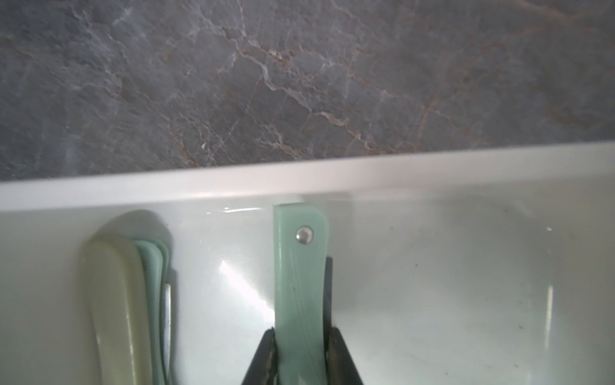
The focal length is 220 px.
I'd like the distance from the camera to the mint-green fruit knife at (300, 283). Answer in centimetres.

8.3 centimeters

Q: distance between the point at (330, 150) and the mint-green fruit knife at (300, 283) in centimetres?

5.8 centimeters

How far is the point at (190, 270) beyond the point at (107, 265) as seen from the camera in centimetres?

2.1 centimeters

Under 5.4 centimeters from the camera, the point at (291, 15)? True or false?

false

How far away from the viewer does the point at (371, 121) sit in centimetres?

10.3 centimeters

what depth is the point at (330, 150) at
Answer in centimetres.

10.5 centimeters

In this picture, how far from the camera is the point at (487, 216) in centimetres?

10.4 centimeters

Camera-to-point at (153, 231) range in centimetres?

11.2 centimeters

